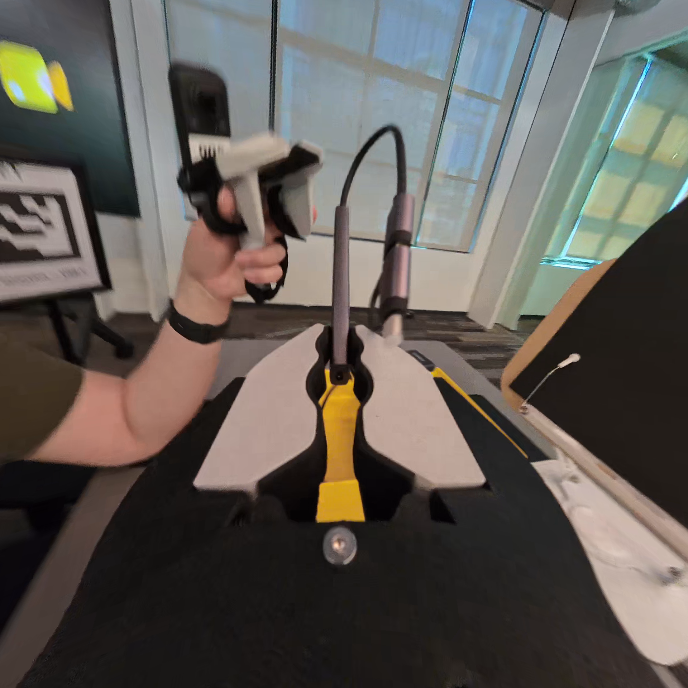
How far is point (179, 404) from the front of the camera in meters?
0.366

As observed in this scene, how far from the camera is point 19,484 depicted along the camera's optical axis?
1.478ft

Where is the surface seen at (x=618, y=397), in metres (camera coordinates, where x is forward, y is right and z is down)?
(0.316, 0.301, 0.059)

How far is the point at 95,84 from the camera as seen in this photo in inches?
37.86

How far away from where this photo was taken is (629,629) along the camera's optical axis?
295mm

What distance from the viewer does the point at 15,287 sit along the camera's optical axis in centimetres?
64.1

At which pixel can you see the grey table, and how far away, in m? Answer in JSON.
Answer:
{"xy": [238, 357], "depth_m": 0.670}

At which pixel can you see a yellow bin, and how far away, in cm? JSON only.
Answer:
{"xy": [340, 447], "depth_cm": 46.7}

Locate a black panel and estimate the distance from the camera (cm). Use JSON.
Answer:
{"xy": [614, 372], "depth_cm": 32.7}

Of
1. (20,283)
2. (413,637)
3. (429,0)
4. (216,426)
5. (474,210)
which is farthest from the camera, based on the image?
(474,210)

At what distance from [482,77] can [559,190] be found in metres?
1.306

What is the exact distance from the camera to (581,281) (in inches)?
15.48

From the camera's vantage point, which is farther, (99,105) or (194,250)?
(99,105)

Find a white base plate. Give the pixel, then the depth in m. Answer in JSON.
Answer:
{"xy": [614, 540], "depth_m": 0.372}

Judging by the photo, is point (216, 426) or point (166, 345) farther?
point (166, 345)

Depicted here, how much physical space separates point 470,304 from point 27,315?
13.712 feet

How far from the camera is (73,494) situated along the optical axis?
44.4 cm

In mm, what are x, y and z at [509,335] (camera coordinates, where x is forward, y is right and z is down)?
(3260, 1863, -95)

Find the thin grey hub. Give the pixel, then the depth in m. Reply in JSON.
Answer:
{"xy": [340, 279], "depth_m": 0.132}

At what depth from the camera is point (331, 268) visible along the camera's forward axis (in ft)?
9.724

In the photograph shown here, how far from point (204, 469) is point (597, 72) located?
4.114 meters

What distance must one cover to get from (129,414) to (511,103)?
12.760 ft
